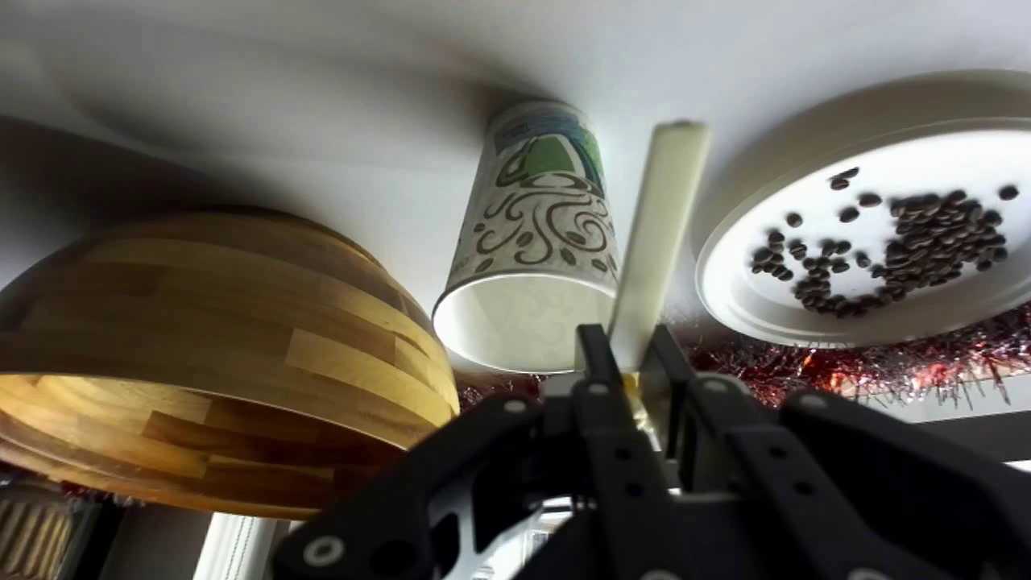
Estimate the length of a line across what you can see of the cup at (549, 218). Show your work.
Actual size: about 13.3 cm
Edge pixels: (505, 370), (581, 113)
Size in the image = sqrt((581 - 505)^2 + (370 - 113)^2) = 268 px
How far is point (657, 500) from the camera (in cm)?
8.6
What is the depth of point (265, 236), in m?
0.328
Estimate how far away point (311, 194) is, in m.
0.366
